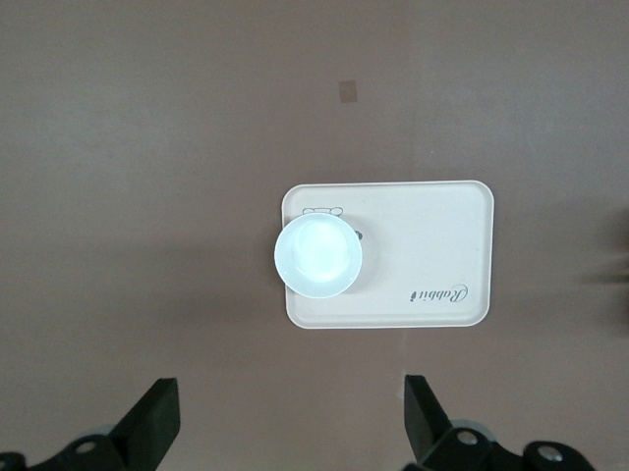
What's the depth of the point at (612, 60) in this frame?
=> Measured from the camera, the point at (612, 60) is 51cm away.
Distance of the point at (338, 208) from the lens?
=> The camera is separated from the point at (338, 208) by 56cm.
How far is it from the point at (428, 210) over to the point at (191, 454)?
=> The estimated distance from the point at (191, 454) to the point at (428, 210) is 56cm.
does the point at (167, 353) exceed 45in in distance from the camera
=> No
